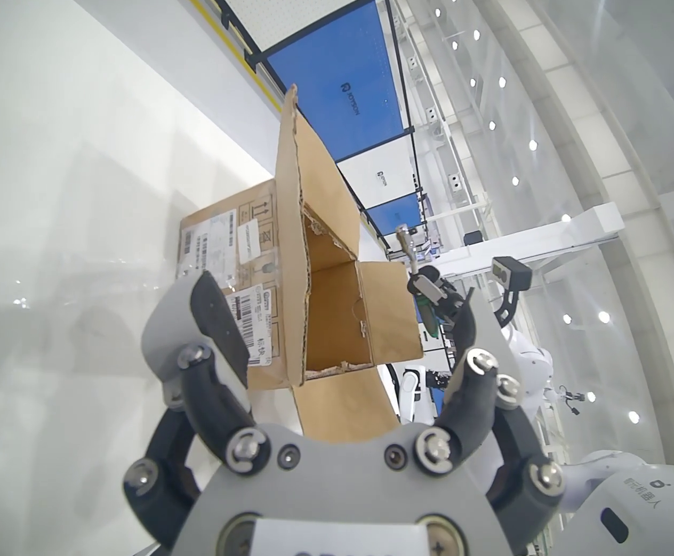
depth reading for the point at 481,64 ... 16.6 feet
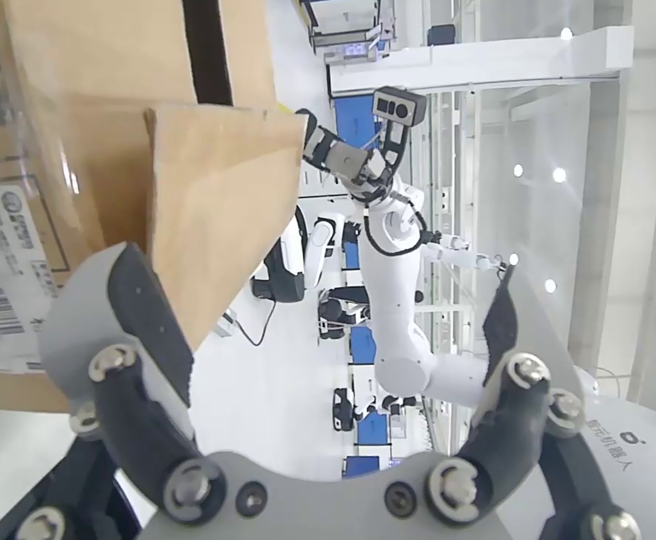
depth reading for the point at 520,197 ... 19.3 feet
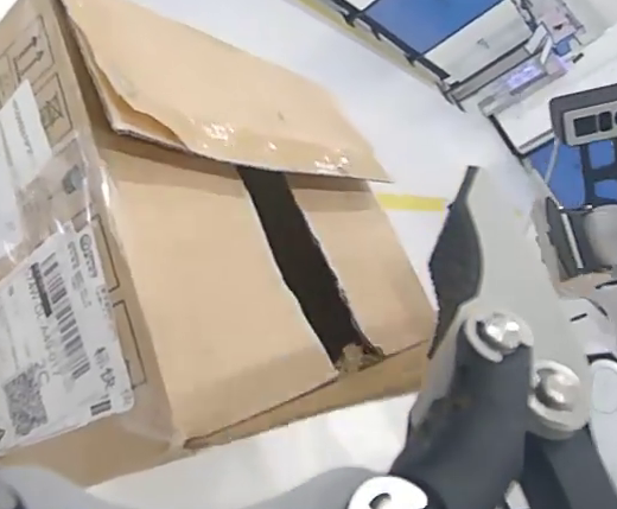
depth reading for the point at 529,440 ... 0.3 feet
